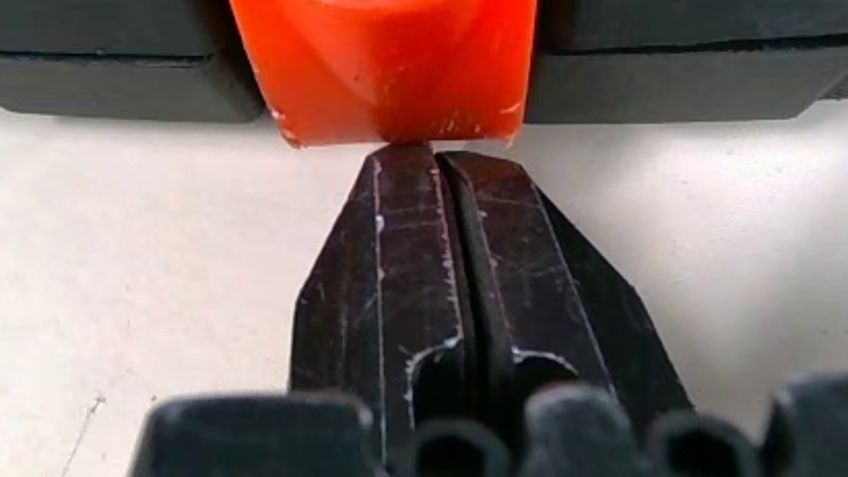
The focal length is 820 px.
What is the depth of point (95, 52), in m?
0.089
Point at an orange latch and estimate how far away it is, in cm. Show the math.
Pixel: (386, 32)
Opposite edges: (236, 14), (535, 0)
Size in the image = sqrt((535 - 236)^2 + (14 - 0)^2) = 299 px
Real size ≈ 2.7 cm
Depth = focal length * real size / size in the image = 820 * 2.7 / 299 = 7.4 cm
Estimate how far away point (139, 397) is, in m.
0.109
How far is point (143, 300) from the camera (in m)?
0.114
